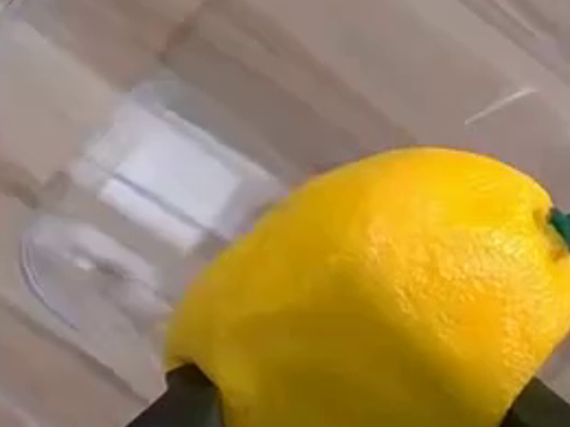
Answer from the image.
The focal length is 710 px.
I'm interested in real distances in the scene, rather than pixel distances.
How far is the point at (x=158, y=410) from the point at (x=430, y=90)? A rough figure will do. Don't use digits. Two hundred two millimetres
What distance is the point at (x=158, y=410) from the camera at? A rough figure will do. Don't use digits. Eighty-five millimetres
Would you say the point at (x=404, y=309) is behind the point at (x=503, y=114), depth-wise, from the camera's view? Nope
Can you tell me whether the point at (x=428, y=101) or the point at (x=500, y=191) is closer to the camera? The point at (x=500, y=191)
Find the real distance, not the image one, between the point at (x=404, y=309) and the point at (x=500, y=191). A rough figure will do. Don't use digits. Twenty-two millimetres
Estimate depth: the point at (x=110, y=382). A rough figure will do. Don't use digits. Two hundred sixty-four millimetres
Find the distance between the point at (x=430, y=90) and the camera. A rough figure will do. Don't use digits. Two hundred sixty-two millimetres
